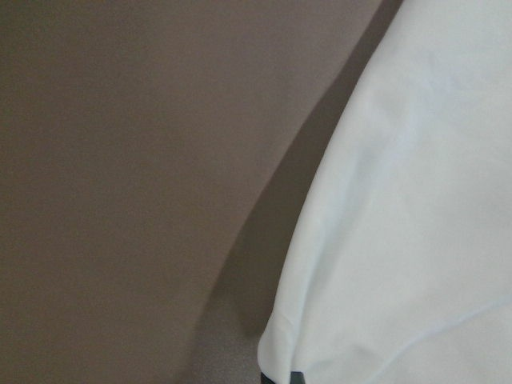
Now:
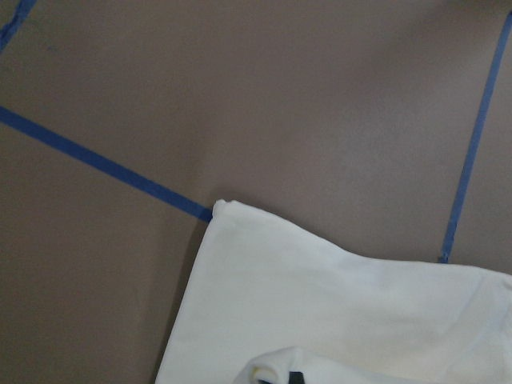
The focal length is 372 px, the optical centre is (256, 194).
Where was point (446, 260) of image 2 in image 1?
out of view
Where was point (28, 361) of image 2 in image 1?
out of view
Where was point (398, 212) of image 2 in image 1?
out of view
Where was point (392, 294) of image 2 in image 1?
out of view
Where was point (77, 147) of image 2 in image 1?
out of view
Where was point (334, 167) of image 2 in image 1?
out of view
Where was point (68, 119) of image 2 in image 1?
out of view
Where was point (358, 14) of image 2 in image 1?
out of view
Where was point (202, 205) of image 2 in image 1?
out of view
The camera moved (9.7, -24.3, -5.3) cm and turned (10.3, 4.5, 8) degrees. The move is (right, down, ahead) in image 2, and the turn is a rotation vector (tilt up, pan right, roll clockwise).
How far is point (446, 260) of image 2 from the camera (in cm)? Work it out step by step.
Match in image 1: out of view, so can't triangulate
Depth by eye ≈ 33.4 cm
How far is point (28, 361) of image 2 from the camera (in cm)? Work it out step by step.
Match in image 1: out of view, so can't triangulate
Depth by eye ≈ 24.2 cm
